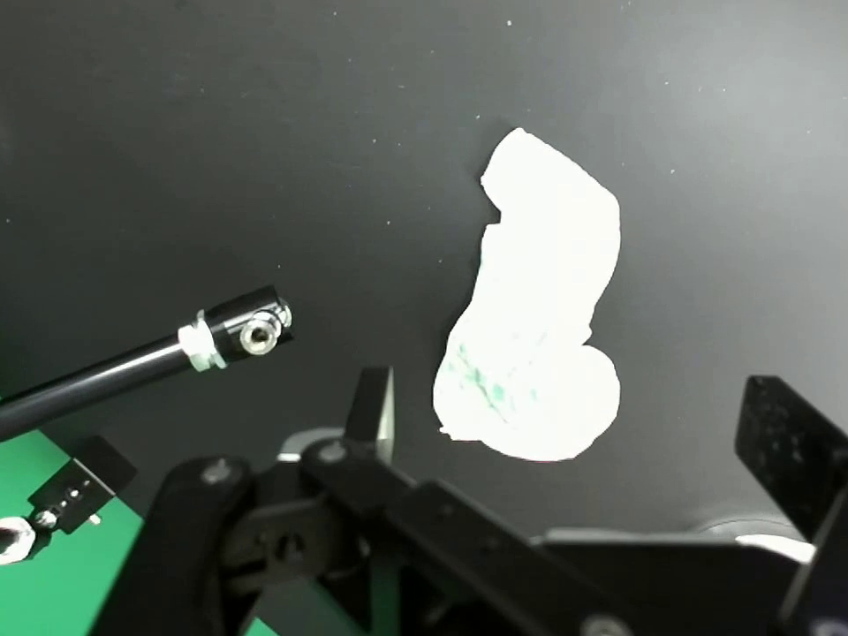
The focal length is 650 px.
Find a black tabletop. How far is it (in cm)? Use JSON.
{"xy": [170, 177], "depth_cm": 45.8}
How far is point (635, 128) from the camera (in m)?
0.427
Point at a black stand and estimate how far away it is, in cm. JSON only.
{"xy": [87, 384], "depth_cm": 31.6}
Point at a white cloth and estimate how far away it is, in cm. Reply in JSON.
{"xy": [537, 296], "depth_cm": 46.6}
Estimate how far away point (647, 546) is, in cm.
9.6
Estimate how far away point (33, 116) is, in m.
0.451
